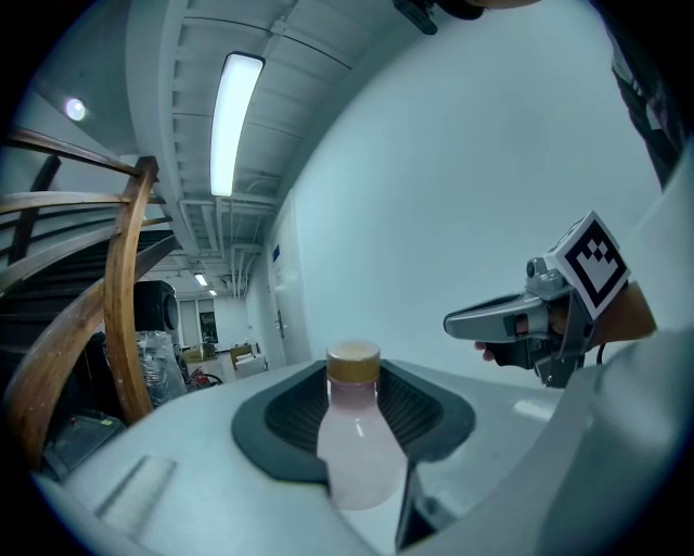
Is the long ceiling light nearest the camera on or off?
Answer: It is on.
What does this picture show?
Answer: A wide fisheye view of an indoor space shows a bottle between the dark jaws of a gripper, another handheld gripper with a black-and-white marker on the right, and wooden furniture on the left.
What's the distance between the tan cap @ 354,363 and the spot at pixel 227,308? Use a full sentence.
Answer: Going straight from the tan cap @ 354,363 to the spot at pixel 227,308 covers 4.79 m.
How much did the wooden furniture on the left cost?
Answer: Can't tell from the photo.
